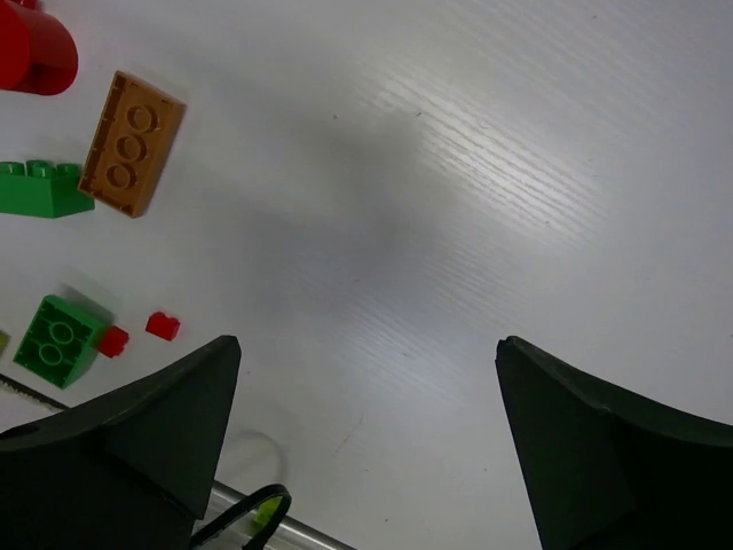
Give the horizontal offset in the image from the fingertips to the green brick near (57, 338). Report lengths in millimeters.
171 mm left.

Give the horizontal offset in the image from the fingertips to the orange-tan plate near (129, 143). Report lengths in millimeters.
119 mm left.

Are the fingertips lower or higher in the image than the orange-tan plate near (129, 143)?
In the image, the fingertips appear lower than the orange-tan plate near (129, 143).

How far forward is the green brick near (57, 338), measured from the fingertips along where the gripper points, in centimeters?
5.7 cm along the approach axis.

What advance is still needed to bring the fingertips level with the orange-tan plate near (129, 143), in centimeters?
About 11.8 cm, forward only.

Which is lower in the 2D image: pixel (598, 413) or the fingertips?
In the 2D image, pixel (598, 413) appears lower than the fingertips.

